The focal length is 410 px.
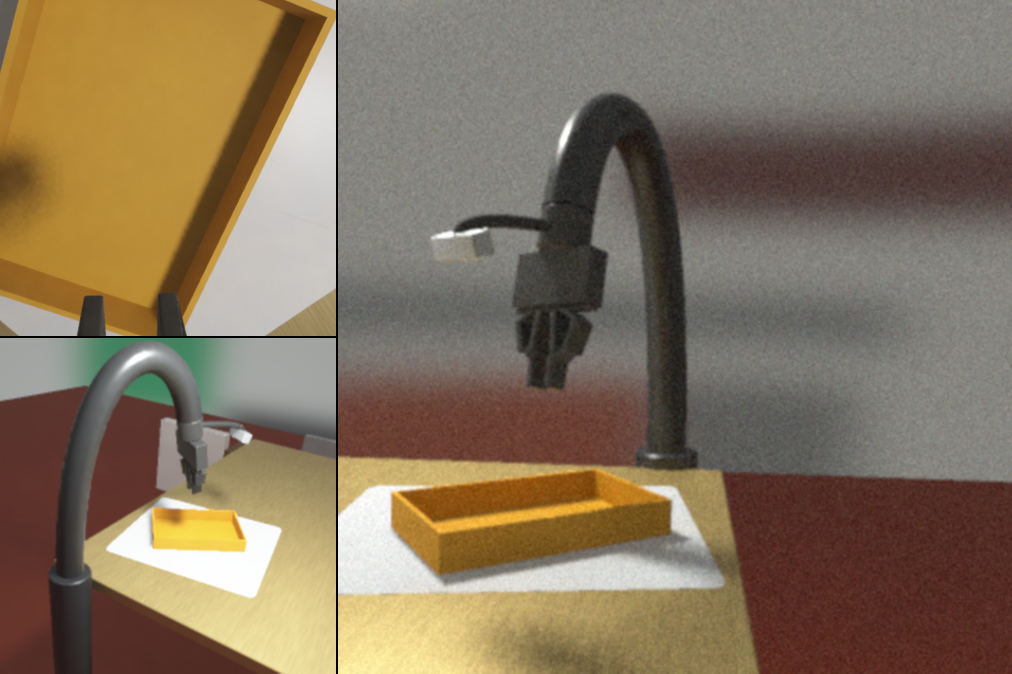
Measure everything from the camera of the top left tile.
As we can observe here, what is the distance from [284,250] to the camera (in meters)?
0.298

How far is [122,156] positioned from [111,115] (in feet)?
0.093

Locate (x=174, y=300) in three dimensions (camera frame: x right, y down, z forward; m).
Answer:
(0.002, 0.045, 0.139)

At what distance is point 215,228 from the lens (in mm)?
270

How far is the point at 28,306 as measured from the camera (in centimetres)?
30.8

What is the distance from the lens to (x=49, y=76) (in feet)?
0.827

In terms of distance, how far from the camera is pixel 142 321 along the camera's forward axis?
0.951 feet

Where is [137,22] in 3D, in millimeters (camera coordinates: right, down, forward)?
(-18, -87, 244)

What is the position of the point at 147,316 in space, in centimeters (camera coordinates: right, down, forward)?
(-1.5, 10.8, 29.7)

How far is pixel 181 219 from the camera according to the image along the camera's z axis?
28.5cm

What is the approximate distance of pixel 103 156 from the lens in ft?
0.884

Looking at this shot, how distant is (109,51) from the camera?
0.249m

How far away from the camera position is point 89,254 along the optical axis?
292 mm
